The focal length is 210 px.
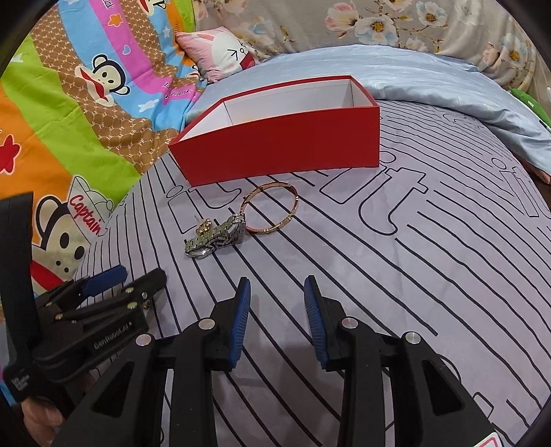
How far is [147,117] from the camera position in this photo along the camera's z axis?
0.421 m

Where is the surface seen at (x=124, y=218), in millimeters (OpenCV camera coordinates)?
(-233, -20, 266)

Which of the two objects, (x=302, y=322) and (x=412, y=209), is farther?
(x=412, y=209)

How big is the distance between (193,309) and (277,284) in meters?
0.069

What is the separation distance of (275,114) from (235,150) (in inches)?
7.13

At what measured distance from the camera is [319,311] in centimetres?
8.7

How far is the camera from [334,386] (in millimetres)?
94

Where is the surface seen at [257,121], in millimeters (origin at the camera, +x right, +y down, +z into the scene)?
(-18, -101, 177)

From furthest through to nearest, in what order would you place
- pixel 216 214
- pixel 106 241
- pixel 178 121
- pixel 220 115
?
pixel 178 121, pixel 220 115, pixel 106 241, pixel 216 214

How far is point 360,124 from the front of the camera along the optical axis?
0.539ft

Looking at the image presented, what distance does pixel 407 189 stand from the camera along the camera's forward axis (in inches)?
6.60

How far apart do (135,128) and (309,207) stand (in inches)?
19.33

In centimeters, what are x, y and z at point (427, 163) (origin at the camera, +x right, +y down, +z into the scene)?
(16.4, -7.4, 18.3)

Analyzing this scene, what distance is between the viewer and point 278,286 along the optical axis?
0.477 ft

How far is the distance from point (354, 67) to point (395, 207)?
538 millimetres

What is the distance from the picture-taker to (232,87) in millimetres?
520

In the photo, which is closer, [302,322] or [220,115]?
[302,322]

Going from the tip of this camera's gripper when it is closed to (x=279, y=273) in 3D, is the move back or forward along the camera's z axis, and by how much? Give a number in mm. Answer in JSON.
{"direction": "forward", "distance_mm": 22}

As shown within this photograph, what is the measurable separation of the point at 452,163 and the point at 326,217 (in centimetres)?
17.3

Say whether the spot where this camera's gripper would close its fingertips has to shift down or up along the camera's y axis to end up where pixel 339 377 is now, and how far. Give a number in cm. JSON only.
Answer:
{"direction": "down", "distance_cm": 4.7}

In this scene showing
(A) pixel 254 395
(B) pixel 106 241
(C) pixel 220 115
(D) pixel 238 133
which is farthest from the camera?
(C) pixel 220 115

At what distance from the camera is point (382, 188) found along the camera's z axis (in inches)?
6.96

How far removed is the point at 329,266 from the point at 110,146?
51.3cm

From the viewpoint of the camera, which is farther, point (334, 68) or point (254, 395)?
point (334, 68)

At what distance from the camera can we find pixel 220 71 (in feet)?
2.440

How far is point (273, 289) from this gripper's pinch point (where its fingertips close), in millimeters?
17

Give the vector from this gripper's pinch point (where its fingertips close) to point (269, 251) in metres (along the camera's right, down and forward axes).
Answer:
(-0.007, -0.021, 0.038)
